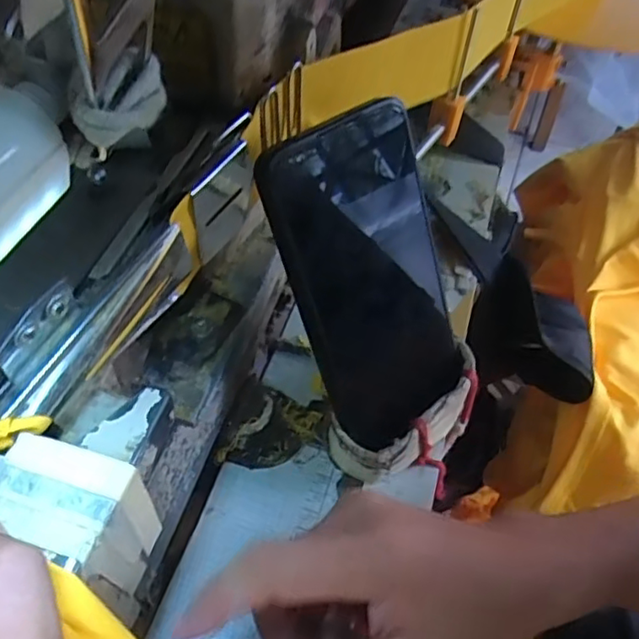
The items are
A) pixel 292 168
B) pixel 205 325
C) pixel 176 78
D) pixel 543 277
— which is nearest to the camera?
pixel 292 168

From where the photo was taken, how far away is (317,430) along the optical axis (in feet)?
1.097

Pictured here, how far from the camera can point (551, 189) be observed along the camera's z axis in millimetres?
824

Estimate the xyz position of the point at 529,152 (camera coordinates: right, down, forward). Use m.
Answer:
(0.617, -0.491, 1.806)

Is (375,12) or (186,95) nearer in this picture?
(186,95)

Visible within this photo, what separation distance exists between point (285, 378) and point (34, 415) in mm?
170

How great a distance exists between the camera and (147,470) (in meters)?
0.218

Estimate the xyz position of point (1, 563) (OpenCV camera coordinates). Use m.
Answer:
(-0.084, 0.064, 0.162)

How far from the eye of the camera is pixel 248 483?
0.315m

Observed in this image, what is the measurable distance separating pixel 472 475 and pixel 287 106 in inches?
18.71

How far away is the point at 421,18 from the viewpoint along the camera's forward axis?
0.663m

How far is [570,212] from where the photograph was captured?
68.5cm

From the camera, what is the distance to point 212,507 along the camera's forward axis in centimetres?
30.7

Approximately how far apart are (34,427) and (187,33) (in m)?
0.207

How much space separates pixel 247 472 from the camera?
0.319 meters

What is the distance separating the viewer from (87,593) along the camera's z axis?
0.183m

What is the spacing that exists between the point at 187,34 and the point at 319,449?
0.730ft

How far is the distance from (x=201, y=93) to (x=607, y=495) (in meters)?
0.364

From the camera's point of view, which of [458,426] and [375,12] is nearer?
[458,426]

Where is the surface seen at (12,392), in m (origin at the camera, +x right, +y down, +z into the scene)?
(-0.100, 0.024, 0.201)

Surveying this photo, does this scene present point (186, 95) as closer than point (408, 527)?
No

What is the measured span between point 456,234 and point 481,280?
0.037m

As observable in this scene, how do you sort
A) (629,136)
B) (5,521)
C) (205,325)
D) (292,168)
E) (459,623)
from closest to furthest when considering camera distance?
(5,521) → (459,623) → (292,168) → (205,325) → (629,136)
